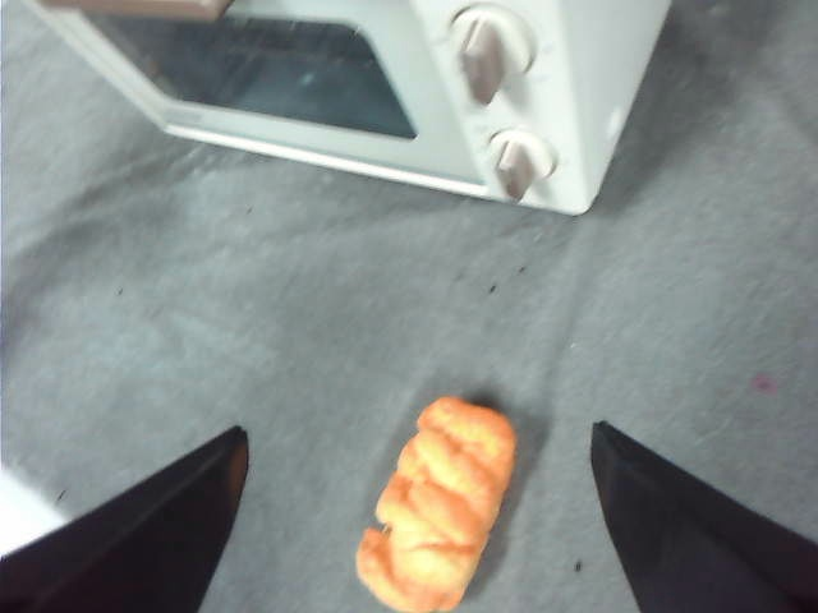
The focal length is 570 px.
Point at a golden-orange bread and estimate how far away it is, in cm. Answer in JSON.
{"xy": [439, 505], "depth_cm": 28.2}
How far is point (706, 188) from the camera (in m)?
0.347
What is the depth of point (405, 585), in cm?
27.6
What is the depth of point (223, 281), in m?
0.440
